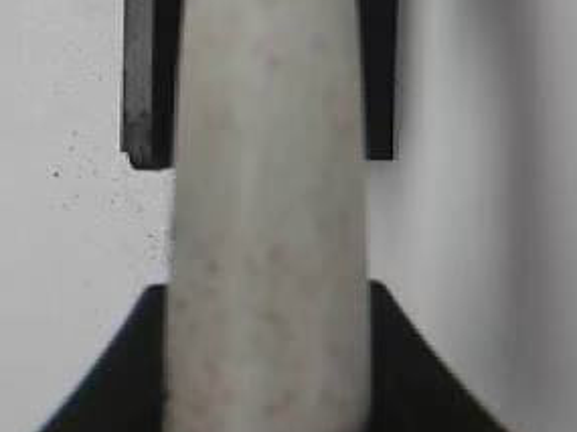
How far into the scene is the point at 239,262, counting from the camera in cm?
9cm.
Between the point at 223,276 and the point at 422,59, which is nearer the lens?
The point at 223,276.
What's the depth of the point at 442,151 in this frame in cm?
29cm.
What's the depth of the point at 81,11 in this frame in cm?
29cm.
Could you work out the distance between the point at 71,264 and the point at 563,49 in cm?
16cm.
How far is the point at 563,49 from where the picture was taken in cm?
28cm.
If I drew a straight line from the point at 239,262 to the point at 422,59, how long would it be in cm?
20cm.
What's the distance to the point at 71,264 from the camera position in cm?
30cm.
